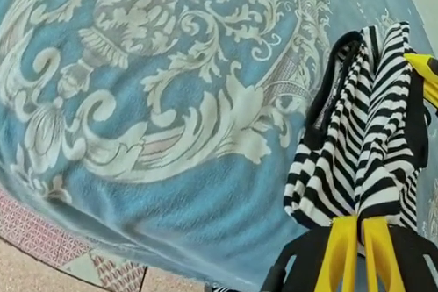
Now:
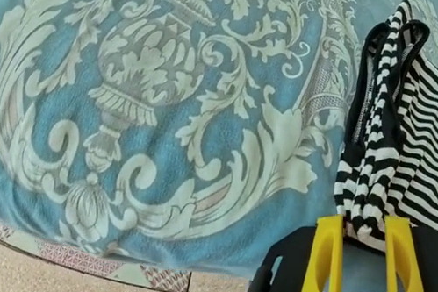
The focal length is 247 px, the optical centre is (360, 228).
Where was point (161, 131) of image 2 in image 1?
[130, 74]
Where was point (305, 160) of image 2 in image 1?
[260, 134]
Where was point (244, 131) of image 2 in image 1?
[205, 93]
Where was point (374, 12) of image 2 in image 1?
[347, 25]
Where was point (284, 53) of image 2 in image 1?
[256, 39]
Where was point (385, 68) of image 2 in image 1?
moved
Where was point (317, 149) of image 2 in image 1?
[274, 128]
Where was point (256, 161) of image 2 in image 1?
[211, 122]
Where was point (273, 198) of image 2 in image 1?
[222, 159]
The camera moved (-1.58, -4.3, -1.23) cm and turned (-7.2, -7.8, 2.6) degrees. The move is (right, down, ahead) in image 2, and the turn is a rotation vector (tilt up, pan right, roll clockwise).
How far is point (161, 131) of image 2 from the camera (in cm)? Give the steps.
In image 1: (130, 74)
Lens distortion: too large to triangulate
Depth ≈ 11.2 cm
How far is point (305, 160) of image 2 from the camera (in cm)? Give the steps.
In image 1: (260, 134)
Lens distortion: too large to triangulate
Depth ≈ 20.3 cm
